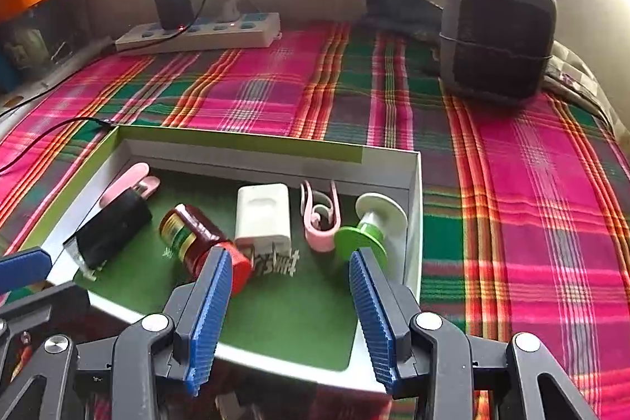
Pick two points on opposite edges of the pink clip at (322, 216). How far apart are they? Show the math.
Actual size ≈ 2.3 cm
Edge pixels: (302, 217), (340, 216)
Size in the image = sqrt((340 - 302)^2 + (217 - 216)^2) = 38 px
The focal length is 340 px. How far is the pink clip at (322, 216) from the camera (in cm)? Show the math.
Depth = focal length * actual size / size in the image = 340 * 2.3 / 38 = 20.6 cm
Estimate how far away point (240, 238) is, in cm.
19.4
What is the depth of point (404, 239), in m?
0.20
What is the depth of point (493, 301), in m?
0.17
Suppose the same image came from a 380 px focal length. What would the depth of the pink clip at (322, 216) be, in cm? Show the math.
Depth = focal length * actual size / size in the image = 380 * 2.3 / 38 = 23.0 cm
